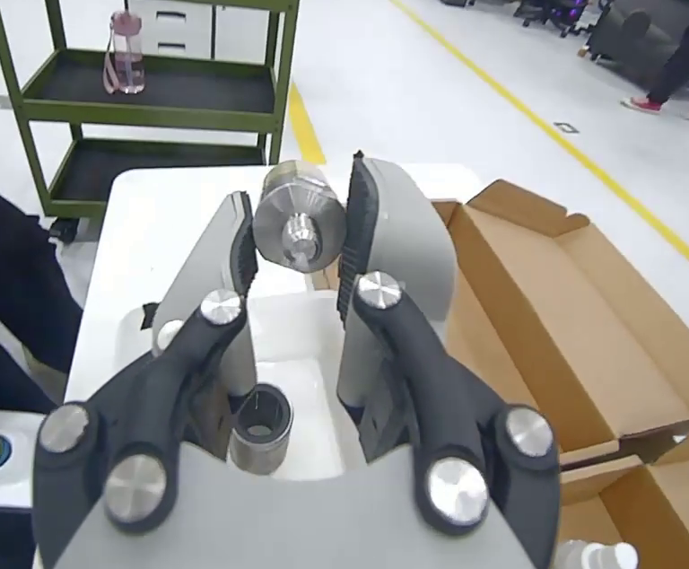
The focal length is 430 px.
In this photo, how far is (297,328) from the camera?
0.431 metres

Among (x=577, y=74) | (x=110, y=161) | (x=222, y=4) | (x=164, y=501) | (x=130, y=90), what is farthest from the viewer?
(x=577, y=74)

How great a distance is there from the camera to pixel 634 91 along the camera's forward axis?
282.2cm

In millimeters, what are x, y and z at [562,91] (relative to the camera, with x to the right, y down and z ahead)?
(1399, -1217, 2586)

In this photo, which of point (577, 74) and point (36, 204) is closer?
point (36, 204)

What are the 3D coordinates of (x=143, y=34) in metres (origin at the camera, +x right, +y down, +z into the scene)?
(-0.862, -1.048, 1.592)

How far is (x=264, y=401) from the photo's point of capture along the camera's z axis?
37.8cm

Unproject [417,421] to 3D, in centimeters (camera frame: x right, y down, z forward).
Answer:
(1.1, 2.1, 7.4)

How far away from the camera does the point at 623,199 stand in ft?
6.093

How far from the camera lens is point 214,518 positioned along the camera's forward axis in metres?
0.061

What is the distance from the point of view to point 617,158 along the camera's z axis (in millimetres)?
2095

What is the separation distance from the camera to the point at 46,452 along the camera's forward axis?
6.9 centimetres

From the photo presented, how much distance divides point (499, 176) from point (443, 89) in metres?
0.814

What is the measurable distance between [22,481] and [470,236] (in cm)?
65.0

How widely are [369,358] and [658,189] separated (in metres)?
2.414

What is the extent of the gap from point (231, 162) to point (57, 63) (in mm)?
570

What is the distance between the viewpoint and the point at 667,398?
513 mm

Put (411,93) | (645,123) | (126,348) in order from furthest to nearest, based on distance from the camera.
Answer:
(645,123)
(411,93)
(126,348)

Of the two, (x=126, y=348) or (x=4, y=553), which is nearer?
(x=126, y=348)

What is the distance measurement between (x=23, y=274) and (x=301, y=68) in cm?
195.2

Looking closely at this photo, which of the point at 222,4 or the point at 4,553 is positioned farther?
the point at 222,4

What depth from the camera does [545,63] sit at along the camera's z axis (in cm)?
288.5

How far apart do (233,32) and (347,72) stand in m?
0.779
